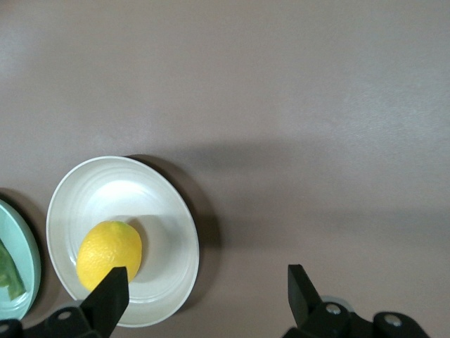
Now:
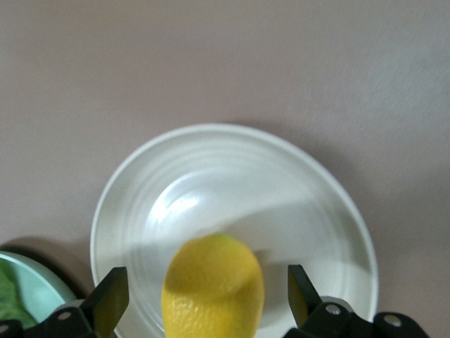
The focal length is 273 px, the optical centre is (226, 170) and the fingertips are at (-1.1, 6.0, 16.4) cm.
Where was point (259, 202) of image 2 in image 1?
[154, 209]
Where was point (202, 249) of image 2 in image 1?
[105, 229]
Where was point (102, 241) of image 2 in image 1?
[57, 207]
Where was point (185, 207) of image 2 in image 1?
[113, 199]
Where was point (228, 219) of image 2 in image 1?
[135, 214]
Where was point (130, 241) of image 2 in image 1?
[75, 211]
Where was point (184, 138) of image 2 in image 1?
[118, 160]
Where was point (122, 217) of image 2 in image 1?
[74, 194]
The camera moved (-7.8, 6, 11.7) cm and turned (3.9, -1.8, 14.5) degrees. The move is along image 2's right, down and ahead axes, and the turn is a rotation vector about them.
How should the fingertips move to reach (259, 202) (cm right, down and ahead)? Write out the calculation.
In image 1: (154, 209)
Lens distortion: small
With the camera's turn undone = (154, 209) rotated by (-3.9, 1.8, -14.5) degrees = (177, 244)
Disparity in x = 177 - 259 = -82 px
Pixels from centre = 177 - 226 = -49 px
Depth = (focal length * move right - pixels from centre * move ahead) / disparity = (273 * (-7.8) - (-49) * 11.7) / (-82) = (-2129.4 - (-573.3)) / (-82) = -1556.1 / (-82) = 19.0 cm
Right of the camera = (x - centre x) * depth / focal length = (259 - 226) * 19.0 / 273 = 2.3 cm
Down from the camera = (y - centre y) * depth / focal length = (202 - 170) * 19.0 / 273 = 2.2 cm
From the fingertips = (right, down, depth) - fingertips = (2.3, 2.2, 19.0) - (-1.1, 6.0, 16.4) = (3.4, -3.8, 2.6) cm
Between the fingers? no
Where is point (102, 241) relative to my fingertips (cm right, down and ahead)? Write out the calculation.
In image 1: (57, 207)
Lens distortion: small, but the point shifts too little to triangulate reliably
Depth: about 21.6 cm
Right of the camera = (x - centre x) * depth / focal length = (102 - 226) * 21.6 / 273 = -9.8 cm
Down from the camera = (y - centre y) * depth / focal length = (241 - 170) * 21.6 / 273 = 5.6 cm
From the fingertips = (right, down, depth) - fingertips = (-9.8, 5.6, 21.6) - (-1.1, 6.0, 16.4) = (-8.7, -0.4, 5.2) cm
Between the fingers? no
